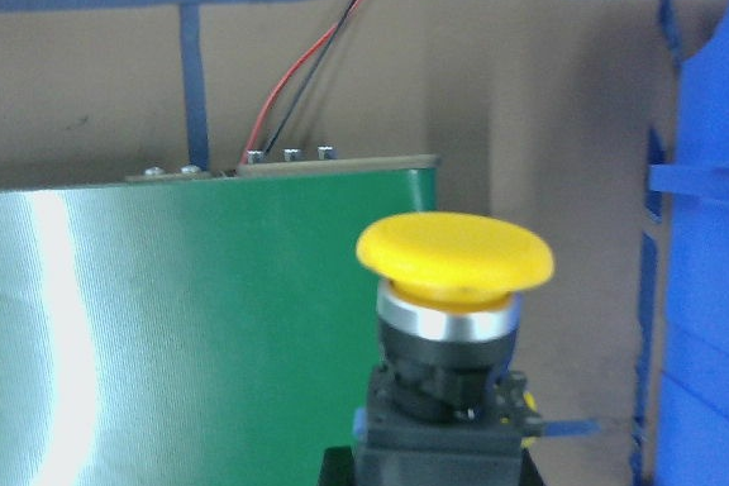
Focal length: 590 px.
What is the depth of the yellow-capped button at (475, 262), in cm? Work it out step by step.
Actual span ≈ 4.5 cm
Edge pixels: (358, 255), (552, 267)
Span in the image = √((552 - 358)² + (267 - 255)²) = 194 px
Depth = focal length · actual span / span in the image = 590 · 4.5 / 194 = 13.7 cm
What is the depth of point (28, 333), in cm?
24.3
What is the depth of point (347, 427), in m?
0.26
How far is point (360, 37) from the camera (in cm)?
29.1
